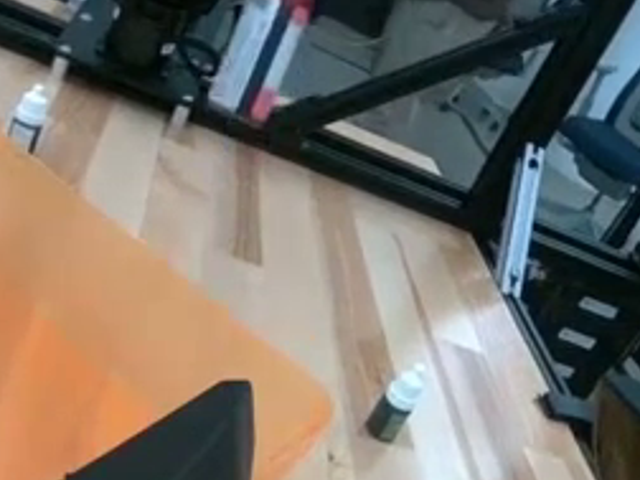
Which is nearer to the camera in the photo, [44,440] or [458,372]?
[44,440]

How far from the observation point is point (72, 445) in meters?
0.368

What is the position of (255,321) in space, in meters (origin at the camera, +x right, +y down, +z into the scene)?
(-0.041, 0.052, 0.526)

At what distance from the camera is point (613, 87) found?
405.0cm

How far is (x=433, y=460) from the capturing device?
0.476m

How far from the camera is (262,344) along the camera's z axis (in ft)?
1.222

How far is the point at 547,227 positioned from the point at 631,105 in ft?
10.897

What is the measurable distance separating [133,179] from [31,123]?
0.281 feet

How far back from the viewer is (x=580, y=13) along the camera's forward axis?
0.752 metres

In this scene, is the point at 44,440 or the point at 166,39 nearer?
the point at 44,440

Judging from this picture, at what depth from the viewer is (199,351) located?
15.35 inches

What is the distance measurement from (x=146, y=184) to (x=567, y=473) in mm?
364

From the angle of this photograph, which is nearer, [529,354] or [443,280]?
[529,354]

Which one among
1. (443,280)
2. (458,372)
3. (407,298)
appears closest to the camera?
(458,372)

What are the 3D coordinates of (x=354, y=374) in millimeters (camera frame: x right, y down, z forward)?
(22, 86, 522)

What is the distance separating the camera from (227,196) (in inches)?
26.38

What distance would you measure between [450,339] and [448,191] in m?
0.283

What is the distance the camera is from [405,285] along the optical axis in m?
0.673

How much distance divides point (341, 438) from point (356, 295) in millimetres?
175

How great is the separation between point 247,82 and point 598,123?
3712mm

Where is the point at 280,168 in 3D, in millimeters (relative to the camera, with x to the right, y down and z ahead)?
(-36, -65, 772)

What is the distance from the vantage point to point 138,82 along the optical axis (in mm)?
740

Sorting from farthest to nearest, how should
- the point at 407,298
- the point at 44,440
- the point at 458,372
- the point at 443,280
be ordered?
the point at 443,280
the point at 407,298
the point at 458,372
the point at 44,440
